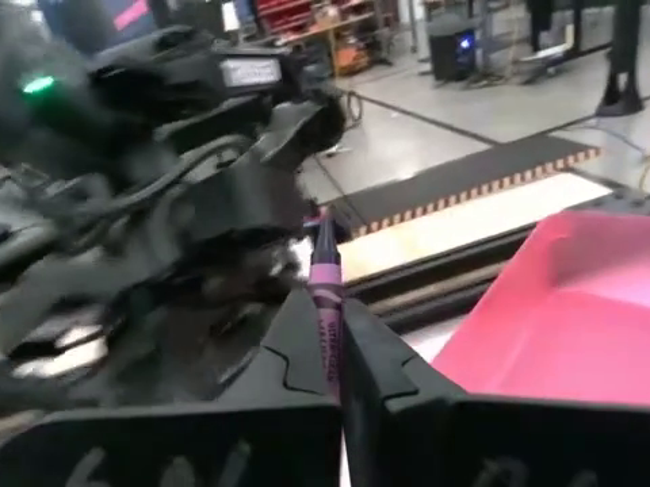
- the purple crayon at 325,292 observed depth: 10 centimetres
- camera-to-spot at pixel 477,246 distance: 41 centimetres
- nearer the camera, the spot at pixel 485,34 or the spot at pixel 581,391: The spot at pixel 581,391
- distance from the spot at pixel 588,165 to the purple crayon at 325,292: 266 centimetres
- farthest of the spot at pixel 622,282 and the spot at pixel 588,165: The spot at pixel 588,165
